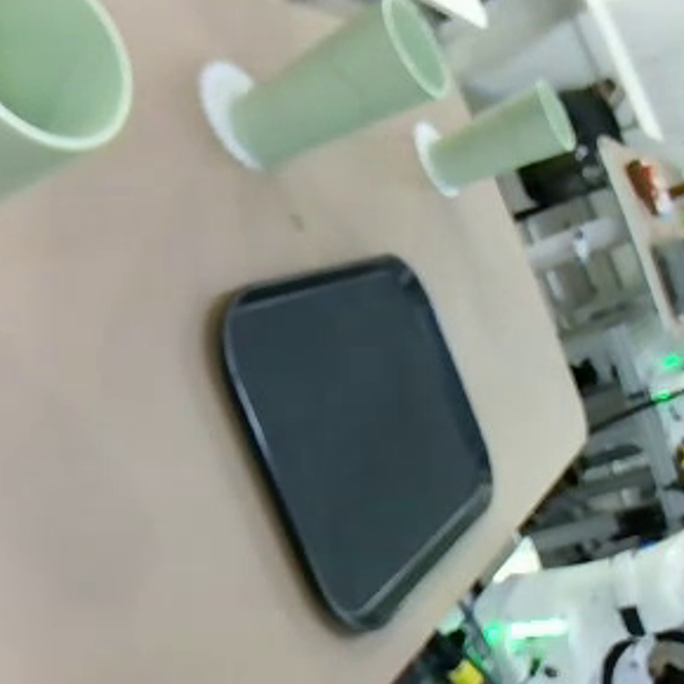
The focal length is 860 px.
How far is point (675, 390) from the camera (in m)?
2.420
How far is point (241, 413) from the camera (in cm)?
56.1
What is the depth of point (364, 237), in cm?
78.8
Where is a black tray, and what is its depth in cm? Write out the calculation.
Pixel: (343, 376)
Endpoints: (303, 277), (421, 576)
Apparent size = √((421 - 303)² + (576 - 277)²) = 321 px
Actual size ≈ 26.0 cm
Depth = focal length × actual size / apparent size = 860 × 26.0 / 321 = 69.7 cm
